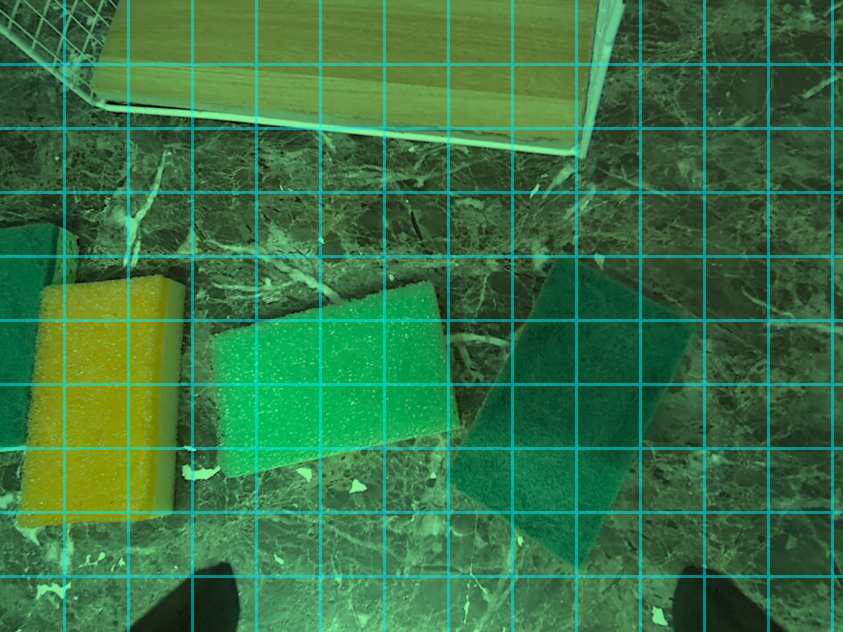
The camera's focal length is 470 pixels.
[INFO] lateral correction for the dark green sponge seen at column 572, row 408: right
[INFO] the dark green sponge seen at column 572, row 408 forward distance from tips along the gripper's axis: 0.113 m
